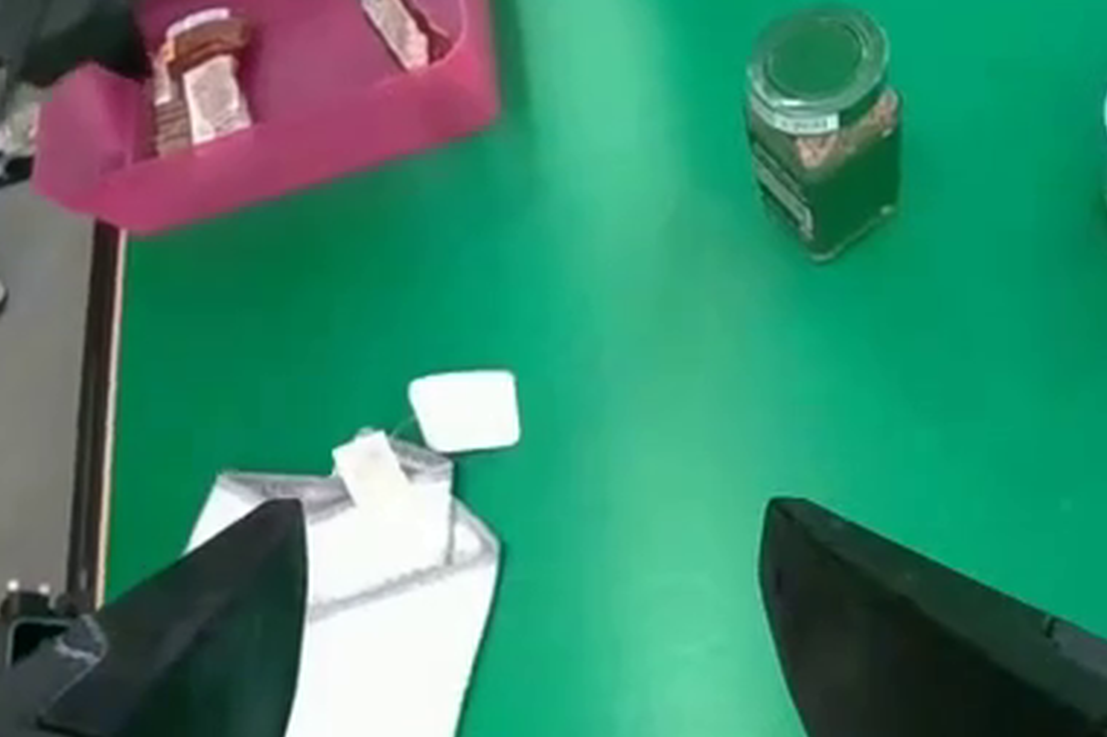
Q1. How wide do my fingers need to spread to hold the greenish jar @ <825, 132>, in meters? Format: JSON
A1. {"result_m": 0.051}

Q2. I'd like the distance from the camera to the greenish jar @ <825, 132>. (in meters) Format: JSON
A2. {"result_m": 0.316}

